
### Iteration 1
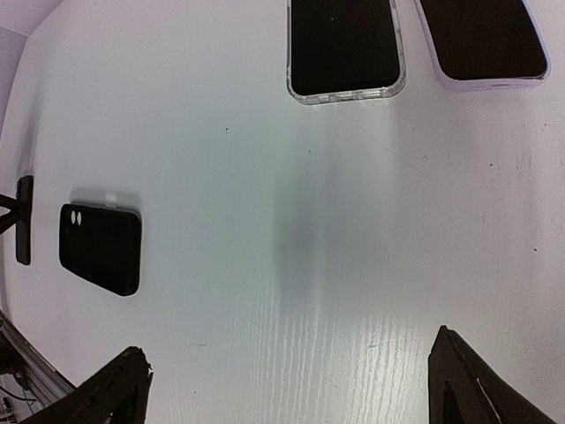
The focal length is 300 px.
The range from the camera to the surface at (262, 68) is 20.3 centimeters.
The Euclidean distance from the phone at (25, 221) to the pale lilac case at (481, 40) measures 59.4 centimeters.

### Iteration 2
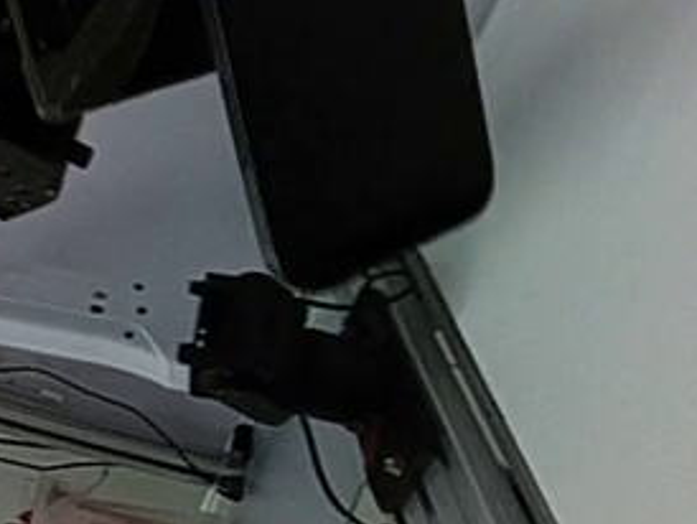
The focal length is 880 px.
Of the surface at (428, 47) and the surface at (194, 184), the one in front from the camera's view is the surface at (428, 47).
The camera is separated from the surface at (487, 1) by 70.6 centimeters.
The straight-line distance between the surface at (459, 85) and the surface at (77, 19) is 10.1 centimeters.
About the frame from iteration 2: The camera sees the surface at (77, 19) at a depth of 21.8 centimeters.
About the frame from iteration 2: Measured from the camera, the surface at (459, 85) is 20.8 centimeters away.
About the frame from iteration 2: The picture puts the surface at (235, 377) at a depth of 55.7 centimeters.
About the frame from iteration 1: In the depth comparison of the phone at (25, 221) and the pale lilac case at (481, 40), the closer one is the pale lilac case.
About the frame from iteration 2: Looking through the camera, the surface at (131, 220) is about 75.1 centimeters away.
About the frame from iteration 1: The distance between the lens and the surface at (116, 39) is 29.8 centimeters.
